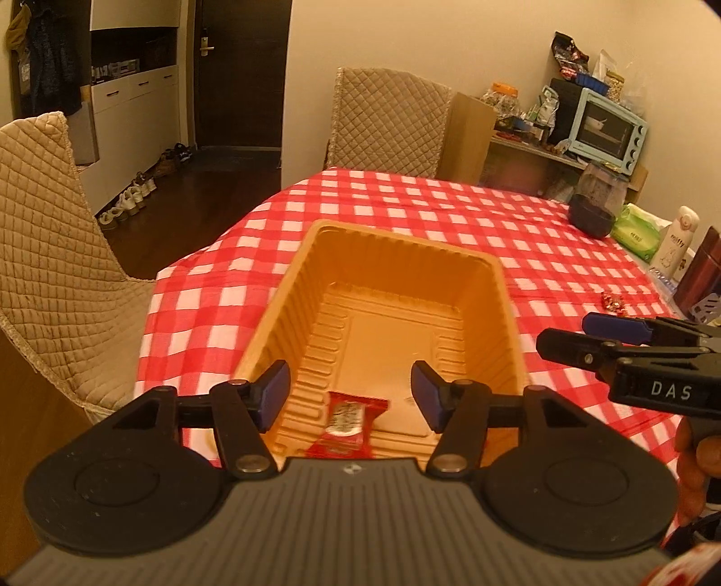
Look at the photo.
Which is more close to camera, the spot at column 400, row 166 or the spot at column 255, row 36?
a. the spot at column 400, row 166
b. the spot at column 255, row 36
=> a.
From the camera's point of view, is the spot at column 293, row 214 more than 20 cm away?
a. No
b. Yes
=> b.
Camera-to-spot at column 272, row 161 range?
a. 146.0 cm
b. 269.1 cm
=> b.
